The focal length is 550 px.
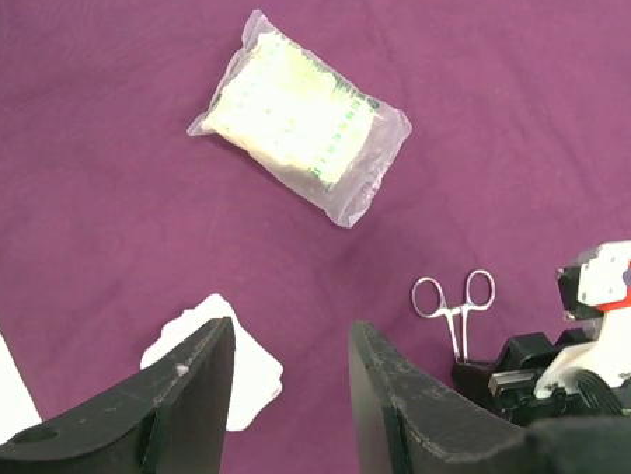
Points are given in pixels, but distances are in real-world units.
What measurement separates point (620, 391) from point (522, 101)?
233 millimetres

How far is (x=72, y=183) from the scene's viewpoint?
0.34 m

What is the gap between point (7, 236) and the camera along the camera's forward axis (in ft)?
1.06

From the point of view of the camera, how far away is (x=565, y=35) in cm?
42.7

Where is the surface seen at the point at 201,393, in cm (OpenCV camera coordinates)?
(-2.3, 3.1, 10.8)

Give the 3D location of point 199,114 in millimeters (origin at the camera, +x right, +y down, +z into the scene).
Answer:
(-74, -78, 357)

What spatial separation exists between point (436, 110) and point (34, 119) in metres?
0.27

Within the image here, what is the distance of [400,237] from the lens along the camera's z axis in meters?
0.38

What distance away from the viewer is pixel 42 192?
33.1cm

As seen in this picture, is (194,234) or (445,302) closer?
(194,234)

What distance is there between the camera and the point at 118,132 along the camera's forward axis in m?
0.34

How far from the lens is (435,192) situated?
1.282 ft

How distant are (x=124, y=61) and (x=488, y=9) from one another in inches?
10.32

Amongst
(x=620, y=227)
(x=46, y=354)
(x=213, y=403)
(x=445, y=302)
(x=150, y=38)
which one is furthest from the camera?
(x=620, y=227)

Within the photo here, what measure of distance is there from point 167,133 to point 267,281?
11.3 centimetres

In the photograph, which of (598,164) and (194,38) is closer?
(194,38)

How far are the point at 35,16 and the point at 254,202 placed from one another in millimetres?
174

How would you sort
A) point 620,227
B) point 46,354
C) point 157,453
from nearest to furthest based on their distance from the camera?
point 157,453, point 46,354, point 620,227

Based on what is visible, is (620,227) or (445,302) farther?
(620,227)

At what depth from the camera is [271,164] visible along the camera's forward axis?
34.6 cm

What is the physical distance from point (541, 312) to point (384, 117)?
18.4cm

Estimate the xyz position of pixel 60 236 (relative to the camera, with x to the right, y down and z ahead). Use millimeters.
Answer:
(-154, 0, 331)

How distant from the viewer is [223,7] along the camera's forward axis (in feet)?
1.21
